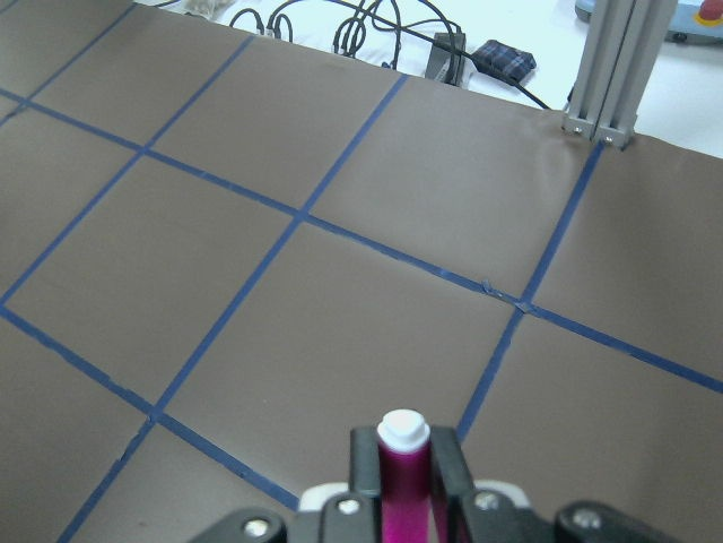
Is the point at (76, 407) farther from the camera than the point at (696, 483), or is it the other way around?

Between the point at (76, 407) and the point at (696, 483), the object deeper in the scene is the point at (76, 407).

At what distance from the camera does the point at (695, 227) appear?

The z-distance from the camera to the point at (695, 227) is 19.2 inches.

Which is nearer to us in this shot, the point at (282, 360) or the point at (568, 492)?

Between the point at (282, 360) and the point at (568, 492), the one more in the foreground is the point at (568, 492).

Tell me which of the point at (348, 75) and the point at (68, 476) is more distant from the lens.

When the point at (348, 75) and the point at (68, 476) are compared by camera distance, the farther is the point at (348, 75).

